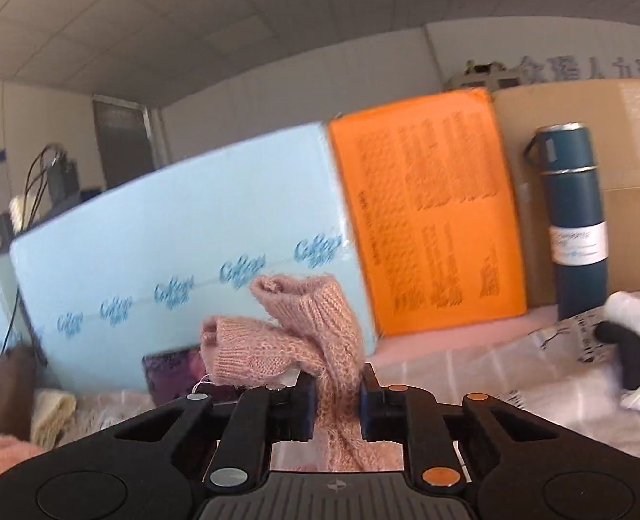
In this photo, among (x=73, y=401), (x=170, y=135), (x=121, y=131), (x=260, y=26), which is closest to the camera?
(x=73, y=401)

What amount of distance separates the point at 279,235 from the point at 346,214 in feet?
0.248

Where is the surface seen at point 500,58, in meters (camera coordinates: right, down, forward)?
(1.989, -2.314, 3.262)

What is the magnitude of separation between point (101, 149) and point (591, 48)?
18.642 ft

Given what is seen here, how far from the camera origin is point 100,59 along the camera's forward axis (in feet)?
7.639

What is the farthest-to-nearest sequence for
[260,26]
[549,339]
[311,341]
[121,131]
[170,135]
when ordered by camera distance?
[170,135] → [121,131] → [260,26] → [549,339] → [311,341]

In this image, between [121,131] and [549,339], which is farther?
[121,131]

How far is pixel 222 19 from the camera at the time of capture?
8.239 ft

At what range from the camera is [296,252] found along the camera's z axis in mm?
392

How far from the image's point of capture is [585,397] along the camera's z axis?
0.631 feet

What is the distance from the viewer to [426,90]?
11.682 feet

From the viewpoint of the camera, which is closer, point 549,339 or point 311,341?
point 311,341

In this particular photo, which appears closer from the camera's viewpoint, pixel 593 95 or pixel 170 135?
pixel 593 95

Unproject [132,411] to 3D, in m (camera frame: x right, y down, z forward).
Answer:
(-0.236, 0.183, 0.379)

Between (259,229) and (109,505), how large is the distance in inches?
13.97

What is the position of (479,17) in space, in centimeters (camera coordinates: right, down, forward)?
(177.9, -283.9, 318.0)

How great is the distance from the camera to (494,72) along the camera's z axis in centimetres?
302.1

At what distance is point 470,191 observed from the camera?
0.391 metres

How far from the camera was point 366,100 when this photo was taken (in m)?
3.701

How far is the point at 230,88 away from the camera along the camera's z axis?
3909 mm

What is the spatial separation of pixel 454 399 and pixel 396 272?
0.190 m

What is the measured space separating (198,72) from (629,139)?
13.420ft

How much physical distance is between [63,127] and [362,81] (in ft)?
10.137
